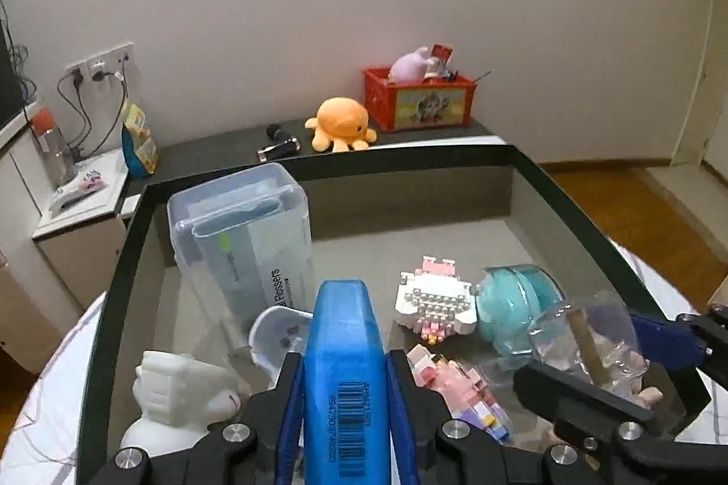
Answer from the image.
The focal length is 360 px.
A gripper closing on the block-built toy at [434, 304] needs an opening of about 4.2 cm.
Looking at the white figurine at [173, 388] and the box at [572, 212], the one further back is the box.
The distance between the camera and the block-built toy at [434, 304] comes out to 17.9 cm.
Given the blue plastic case at [346, 428] and the teal round container at [513, 306], the farther one from the lens is the teal round container.
